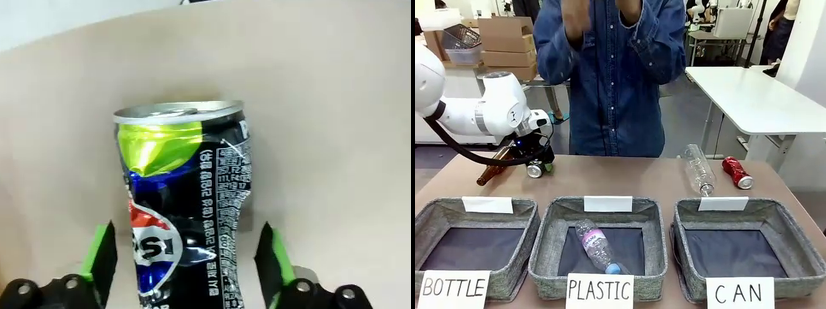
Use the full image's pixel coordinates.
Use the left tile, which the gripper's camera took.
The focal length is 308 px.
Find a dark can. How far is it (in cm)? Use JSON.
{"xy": [185, 211], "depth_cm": 10.6}
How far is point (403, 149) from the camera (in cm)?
15.9
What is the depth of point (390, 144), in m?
0.157
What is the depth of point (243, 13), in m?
0.134
